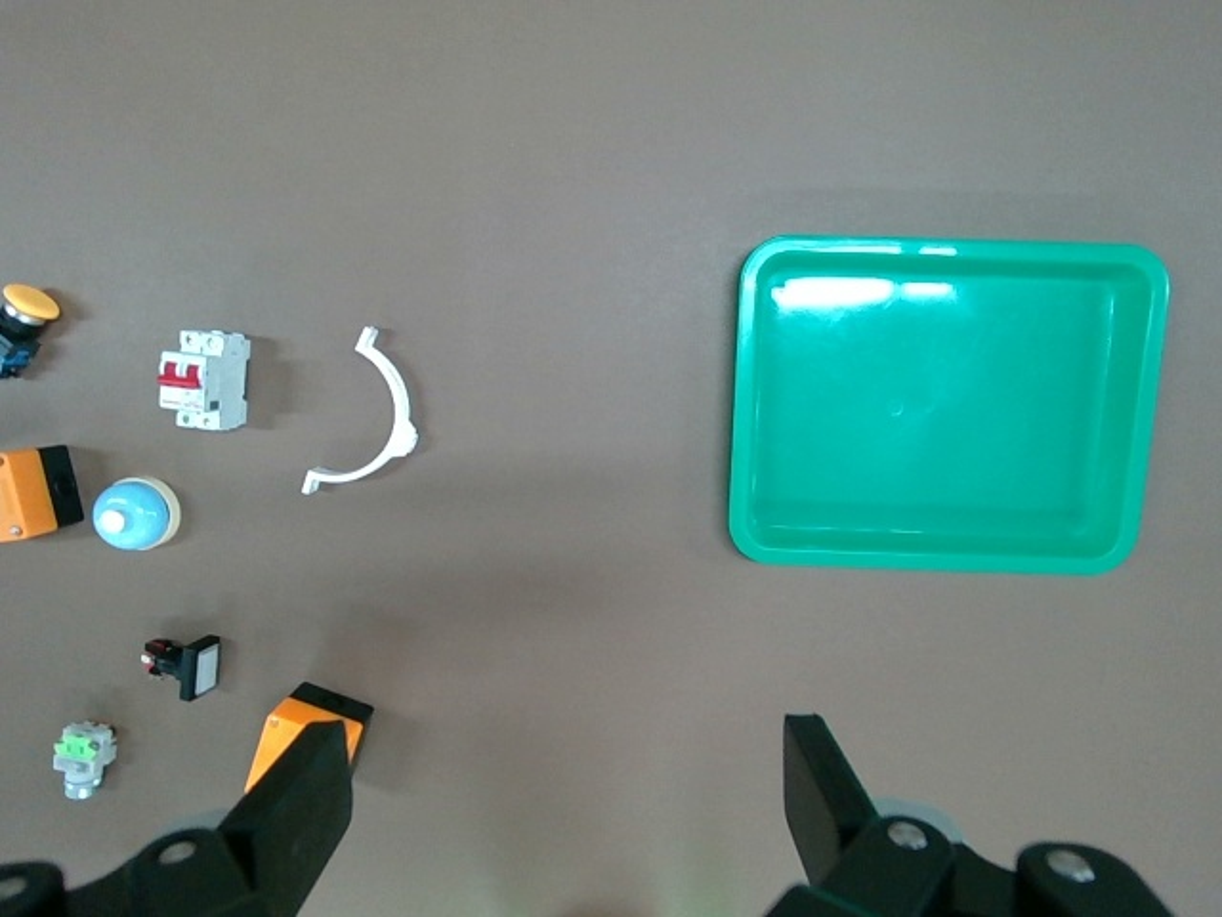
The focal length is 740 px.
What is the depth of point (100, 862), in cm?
70.8
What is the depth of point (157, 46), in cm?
59.6
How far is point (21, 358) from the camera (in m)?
0.616
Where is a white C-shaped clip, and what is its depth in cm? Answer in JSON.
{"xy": [405, 438], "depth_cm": 61.8}
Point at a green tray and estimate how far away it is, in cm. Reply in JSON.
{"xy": [944, 396], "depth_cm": 61.2}
